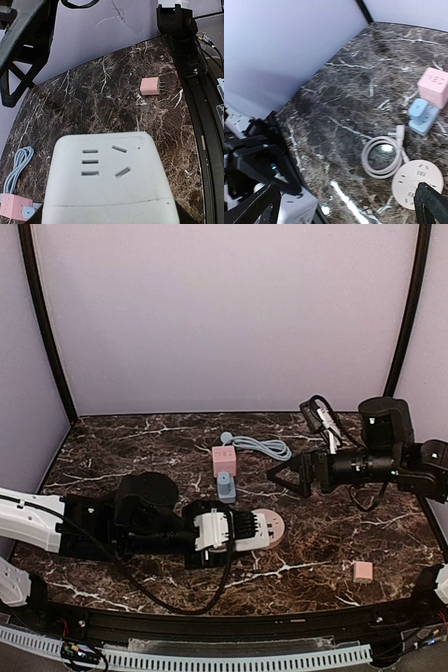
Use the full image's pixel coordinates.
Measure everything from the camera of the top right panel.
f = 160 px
Relative to the end effector, the round pale socket disc at pixel (417, 178) falls on the right.
The forward offset of the round pale socket disc at pixel (417, 178) from the gripper's fingertips along the gripper's axis is 5 inches.
